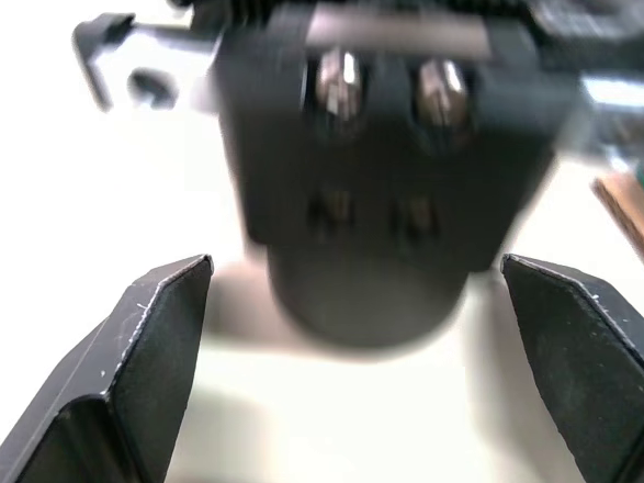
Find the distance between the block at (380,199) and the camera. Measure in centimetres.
5.2 cm
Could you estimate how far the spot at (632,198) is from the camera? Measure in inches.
4.8 in
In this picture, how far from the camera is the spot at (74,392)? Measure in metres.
0.056 m
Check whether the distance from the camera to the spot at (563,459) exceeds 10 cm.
no
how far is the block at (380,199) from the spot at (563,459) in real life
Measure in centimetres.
6.4 cm
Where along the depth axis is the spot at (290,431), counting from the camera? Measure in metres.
0.083 m
